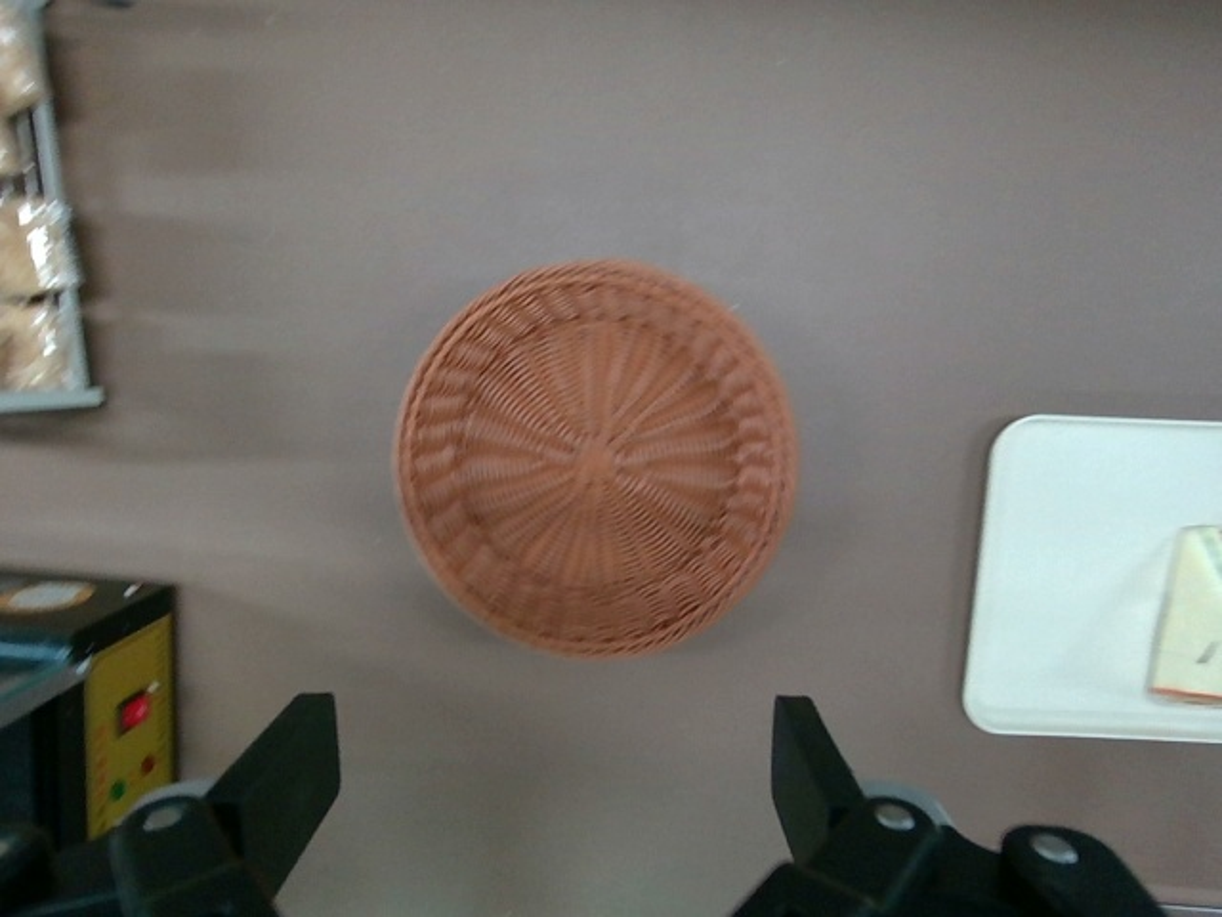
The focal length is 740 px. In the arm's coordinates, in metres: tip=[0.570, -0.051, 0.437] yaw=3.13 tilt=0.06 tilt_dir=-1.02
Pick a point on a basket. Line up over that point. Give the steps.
Basket: at (596, 461)
Going straight down, the gripper lands at: (615, 472)
Error right in the picture: about -0.014 m
Error up in the picture: about 0.010 m
Picture right, in the arm's axes = (cos(yaw), sin(yaw)) = (cos(3.13), sin(3.13)) = (-1.000, 0.012)
Picture up, in the arm's axes = (-sin(yaw), cos(yaw)) = (-0.012, -1.000)
Move = error right * picture right + error up * picture up = -0.014 * (-1.000, 0.012) + 0.010 * (-0.012, -1.000) = (0.014, -0.010) m
Goal = tip + move = (0.570, -0.051) + (0.014, -0.010) = (0.584, -0.061) m
Length of the move = sqrt(0.014^2 + (-0.010)^2) = 0.017 m
Already lined up (within 0.02 m)? 0.017 < 0.02, so yes
